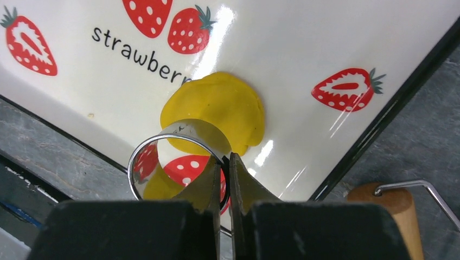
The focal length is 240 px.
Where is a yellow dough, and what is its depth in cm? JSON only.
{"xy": [216, 99], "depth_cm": 18.2}
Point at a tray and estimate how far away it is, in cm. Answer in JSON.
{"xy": [302, 47], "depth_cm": 16.1}
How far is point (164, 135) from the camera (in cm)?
12.9
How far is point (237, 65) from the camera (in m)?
0.18
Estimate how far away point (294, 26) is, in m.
0.16
